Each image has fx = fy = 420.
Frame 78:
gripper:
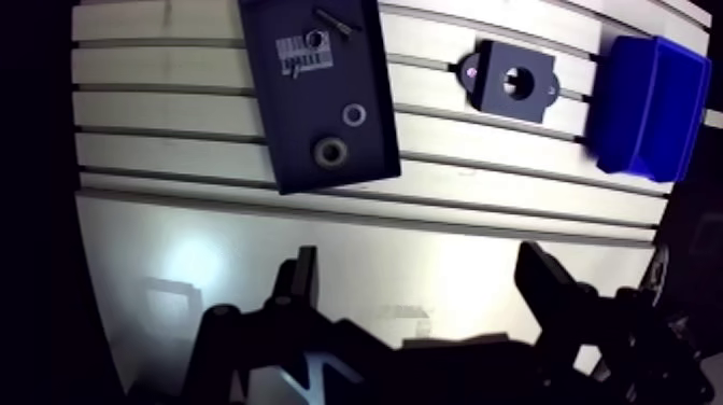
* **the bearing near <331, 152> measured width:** 3.6 centimetres
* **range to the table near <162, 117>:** 40.7 centimetres
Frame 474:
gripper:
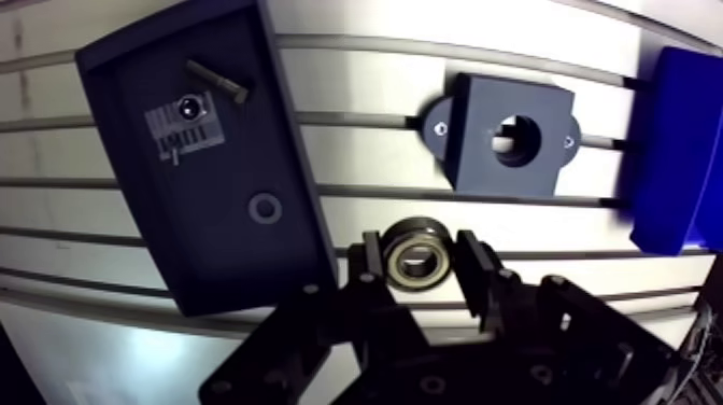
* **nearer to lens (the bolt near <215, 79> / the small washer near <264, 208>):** the bolt
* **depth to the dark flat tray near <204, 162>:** 26.8 centimetres
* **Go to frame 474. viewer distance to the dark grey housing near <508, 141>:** 26.7 centimetres
